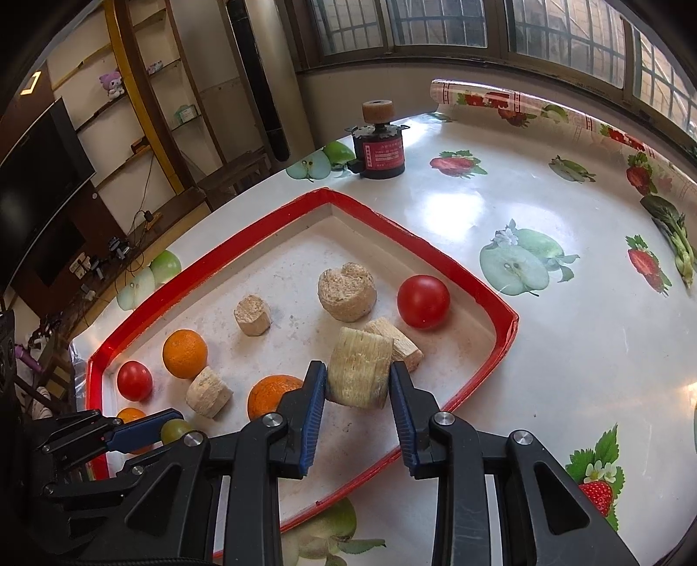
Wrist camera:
From where this photo was taken, how far away is the black cylindrical motor at 380,150?

around 26.1 centimetres

From where this photo was taken, how far away is the worktop at 501,209?

around 22.6 centimetres

From where this photo was taken, how far away is the spot at 415,219?

around 23.4 centimetres

From where this photo was taken, how far away is the spot at 485,252?

around 19.5 centimetres

From where this photo was taken, how far away is the spot at 254,166?

around 127.5 centimetres

From where this photo was taken, how far away is the spot at 394,470?

around 11.7 centimetres

The spot at 309,119 closer than the spot at 371,214?

no

At what distance from the camera does the spot at 313,422 appear?

around 8.6 centimetres

